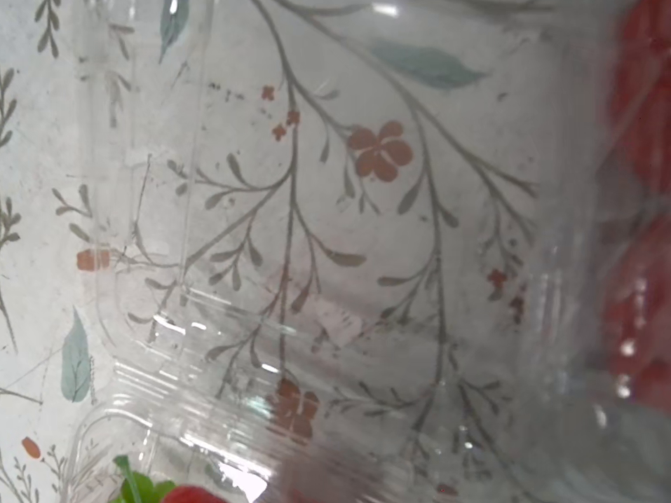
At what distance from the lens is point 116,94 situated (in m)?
0.14

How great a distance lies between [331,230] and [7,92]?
11.3 centimetres

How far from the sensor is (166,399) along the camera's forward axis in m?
0.14

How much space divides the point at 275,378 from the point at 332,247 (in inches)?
1.57

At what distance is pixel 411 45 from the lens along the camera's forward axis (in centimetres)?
13.7

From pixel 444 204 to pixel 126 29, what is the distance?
0.335ft

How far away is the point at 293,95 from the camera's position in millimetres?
137

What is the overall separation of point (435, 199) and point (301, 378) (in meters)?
0.06

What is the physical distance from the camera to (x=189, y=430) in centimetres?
14.2

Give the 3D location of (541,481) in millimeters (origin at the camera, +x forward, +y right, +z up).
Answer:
(142, 52, -58)

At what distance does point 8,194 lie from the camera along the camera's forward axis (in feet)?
0.46

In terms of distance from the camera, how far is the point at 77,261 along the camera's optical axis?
13.9 centimetres

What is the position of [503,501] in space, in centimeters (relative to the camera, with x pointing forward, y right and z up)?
(14.2, 4.4, -6.5)

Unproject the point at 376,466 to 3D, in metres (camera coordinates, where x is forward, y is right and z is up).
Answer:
(0.142, 0.011, -0.059)

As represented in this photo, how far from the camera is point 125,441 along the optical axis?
142 mm

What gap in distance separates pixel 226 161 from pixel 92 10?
0.199 feet

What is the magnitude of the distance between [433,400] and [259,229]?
66mm

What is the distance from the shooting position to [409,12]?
13.7 centimetres
